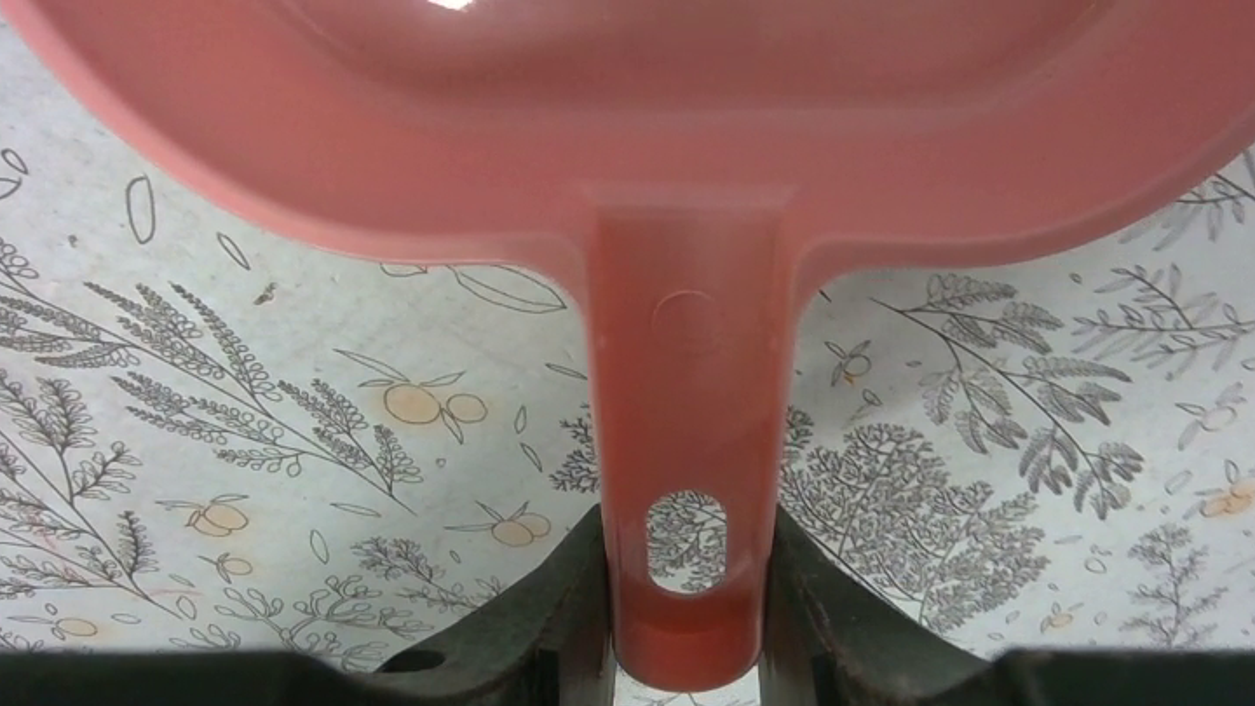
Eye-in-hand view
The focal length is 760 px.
Operator: Let me know the depth of the pink dustpan handle at column 687, row 271. A rough figure will do.
Robot: Roughly 9 centimeters
